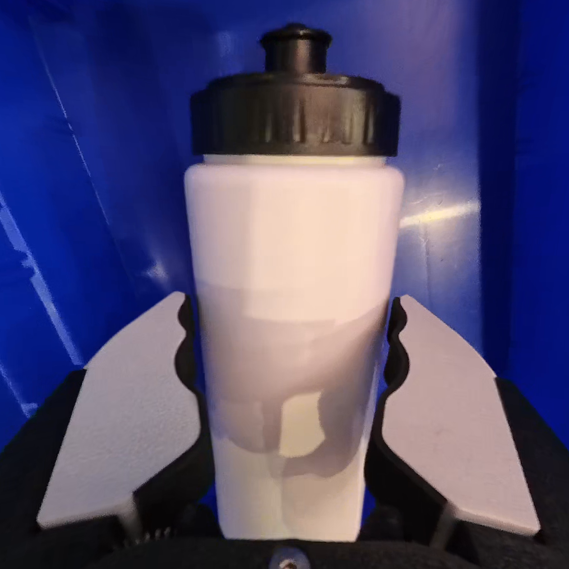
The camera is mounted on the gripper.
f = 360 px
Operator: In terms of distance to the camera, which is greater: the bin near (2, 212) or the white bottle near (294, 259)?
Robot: The bin
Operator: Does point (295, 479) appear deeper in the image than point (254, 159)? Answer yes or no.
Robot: Yes
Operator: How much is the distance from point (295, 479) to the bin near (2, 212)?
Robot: 5.4 in
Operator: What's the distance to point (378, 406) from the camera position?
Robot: 3.1 in
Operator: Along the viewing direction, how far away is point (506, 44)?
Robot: 5.7 in
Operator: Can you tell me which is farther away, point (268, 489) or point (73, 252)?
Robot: Point (73, 252)
